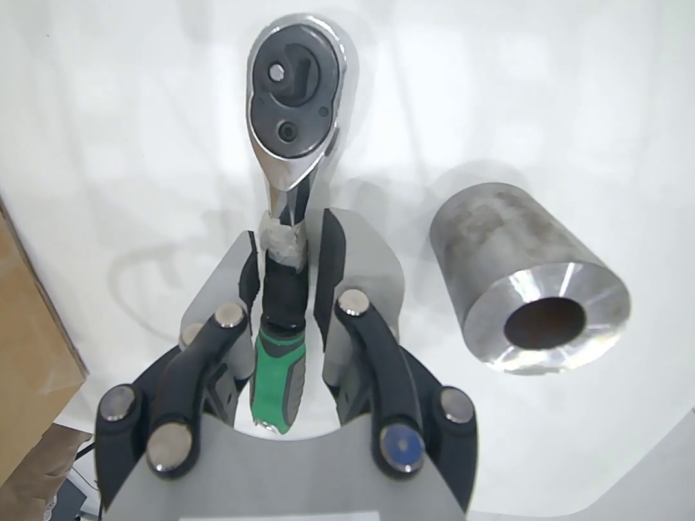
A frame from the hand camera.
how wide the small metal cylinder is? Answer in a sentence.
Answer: It measures about 1.5 in.
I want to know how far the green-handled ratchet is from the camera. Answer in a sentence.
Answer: Its depth is about 3.1 in.
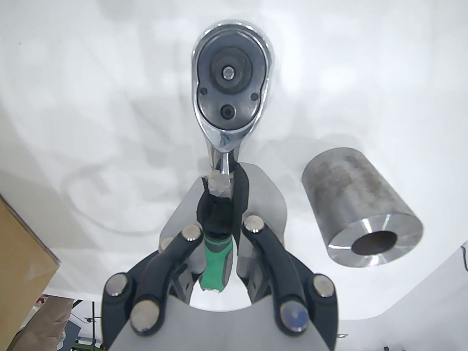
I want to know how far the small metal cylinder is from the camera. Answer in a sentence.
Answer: Its depth is about 3.1 in.
